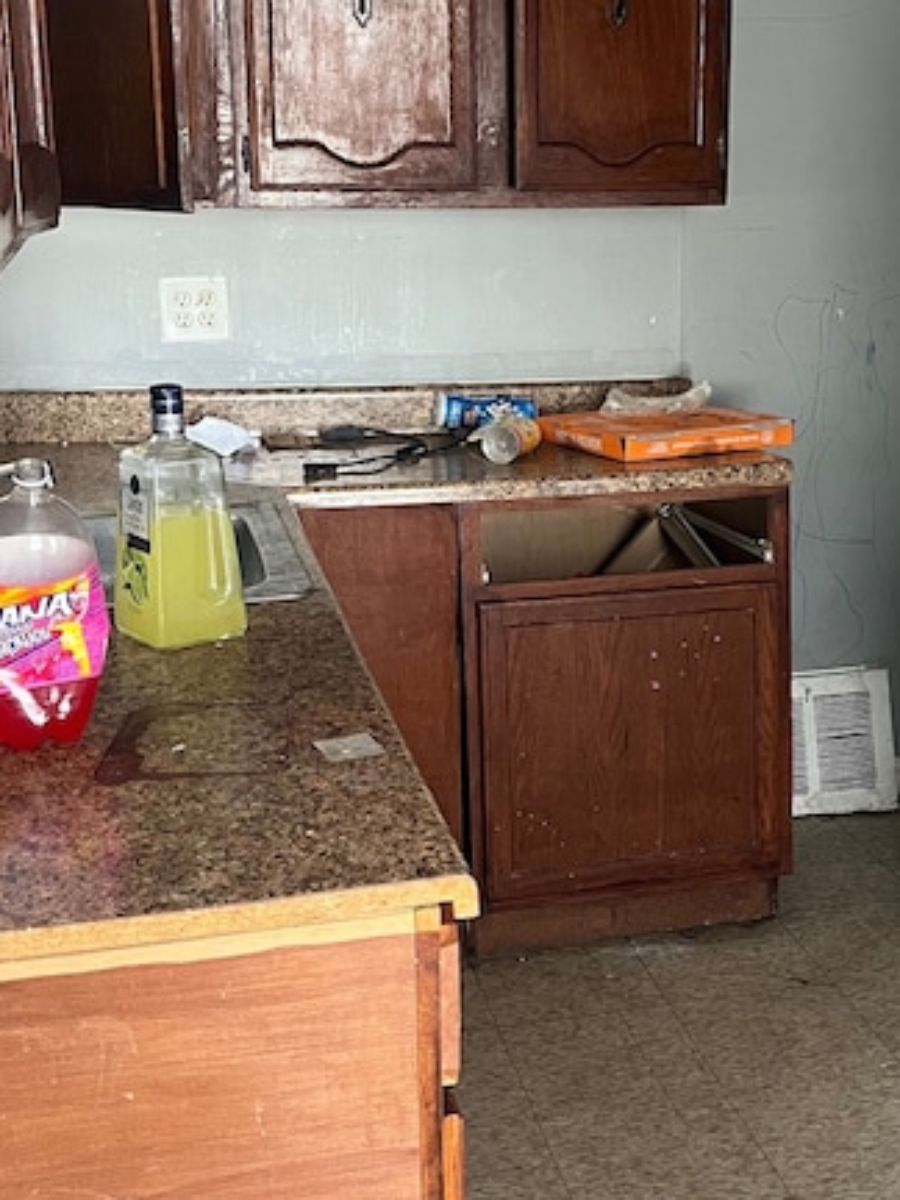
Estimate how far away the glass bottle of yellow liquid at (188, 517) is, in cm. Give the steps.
Endpoints: (151, 386), (191, 648)
True size ≈ 29.1 cm
Size in pixels = sqrt((191 - 151)^2 + (648 - 386)^2) = 265 px
Focal length ≈ 1790 px
Distance from the camera = focal length * true size / size in pixels = 1790 * 29.1 / 265 = 196.6 cm
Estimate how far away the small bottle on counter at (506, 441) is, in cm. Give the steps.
Endpoints: (482, 457), (538, 420)
True size ≈ 11.9 cm
Size in pixels = sqrt((538 - 482)^2 + (457 - 420)^2) = 67 px
Distance from the camera = focal length * true size / size in pixels = 1790 * 11.9 / 67 = 317.9 cm
